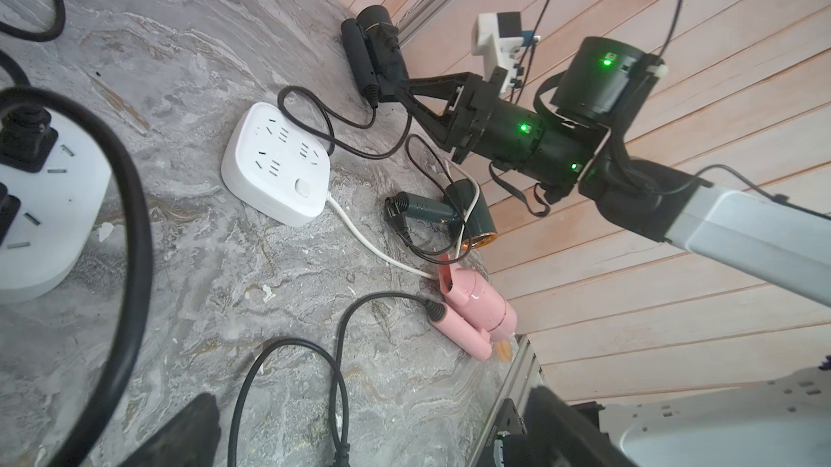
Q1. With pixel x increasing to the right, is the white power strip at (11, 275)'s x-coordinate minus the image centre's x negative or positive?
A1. negative

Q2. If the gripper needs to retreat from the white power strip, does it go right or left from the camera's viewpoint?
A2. right

